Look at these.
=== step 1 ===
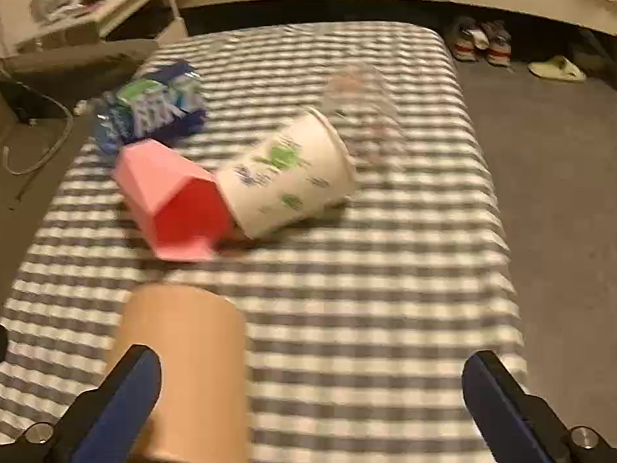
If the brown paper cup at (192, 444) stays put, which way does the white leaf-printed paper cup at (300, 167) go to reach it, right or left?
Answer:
Left
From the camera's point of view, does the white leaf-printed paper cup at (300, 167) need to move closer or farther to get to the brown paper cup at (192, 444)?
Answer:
Closer
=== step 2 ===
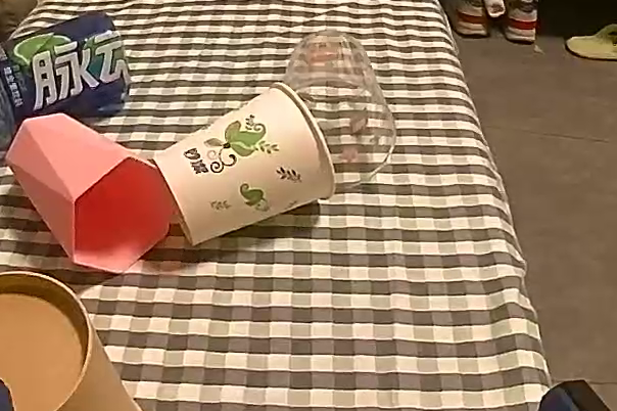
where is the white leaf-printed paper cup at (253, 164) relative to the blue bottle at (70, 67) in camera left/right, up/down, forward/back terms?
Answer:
Right by 12.5 centimetres, down by 7.0 centimetres, back by 8.2 centimetres
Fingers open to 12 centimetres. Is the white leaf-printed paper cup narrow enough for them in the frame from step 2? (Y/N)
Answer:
Y
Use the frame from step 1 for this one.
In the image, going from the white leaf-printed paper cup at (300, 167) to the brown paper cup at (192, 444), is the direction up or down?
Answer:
Down
